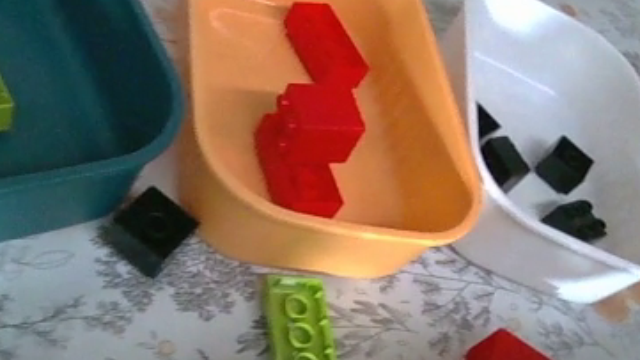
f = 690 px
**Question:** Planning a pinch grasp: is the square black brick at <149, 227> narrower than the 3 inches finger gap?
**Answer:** Yes

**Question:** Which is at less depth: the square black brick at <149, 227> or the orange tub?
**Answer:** square black brick

